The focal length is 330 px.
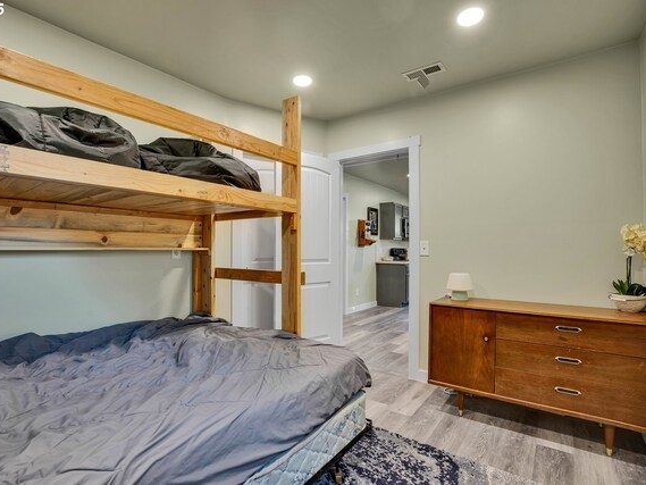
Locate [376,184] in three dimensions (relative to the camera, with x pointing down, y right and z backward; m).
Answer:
(-1.20, 1.10, -6.89)

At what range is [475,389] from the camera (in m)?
2.29

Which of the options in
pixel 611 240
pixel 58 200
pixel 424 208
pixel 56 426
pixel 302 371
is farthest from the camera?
pixel 424 208

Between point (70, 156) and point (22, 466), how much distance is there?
933 mm

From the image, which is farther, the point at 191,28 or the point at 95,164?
the point at 191,28

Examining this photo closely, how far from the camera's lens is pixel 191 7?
1865mm

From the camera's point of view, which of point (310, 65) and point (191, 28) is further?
point (310, 65)

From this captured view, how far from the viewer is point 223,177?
165 cm

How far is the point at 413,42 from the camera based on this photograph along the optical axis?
2.21m

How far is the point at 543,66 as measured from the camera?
2.52m

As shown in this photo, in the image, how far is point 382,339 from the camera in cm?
430

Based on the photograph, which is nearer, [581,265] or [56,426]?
[56,426]

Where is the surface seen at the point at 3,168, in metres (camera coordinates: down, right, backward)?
(-0.22, -0.96, -0.98)

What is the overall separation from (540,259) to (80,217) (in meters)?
3.17

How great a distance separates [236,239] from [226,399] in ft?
6.27

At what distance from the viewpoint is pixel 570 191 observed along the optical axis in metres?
2.41

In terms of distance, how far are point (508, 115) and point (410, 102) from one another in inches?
33.3

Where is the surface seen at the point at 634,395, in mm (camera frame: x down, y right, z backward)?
(829, 1680, -1831)

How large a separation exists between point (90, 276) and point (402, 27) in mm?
2530

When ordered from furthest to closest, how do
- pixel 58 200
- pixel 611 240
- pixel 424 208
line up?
pixel 424 208
pixel 611 240
pixel 58 200

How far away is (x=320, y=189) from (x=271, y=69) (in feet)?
3.89

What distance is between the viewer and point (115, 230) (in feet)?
7.09

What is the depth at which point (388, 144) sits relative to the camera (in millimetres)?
3209
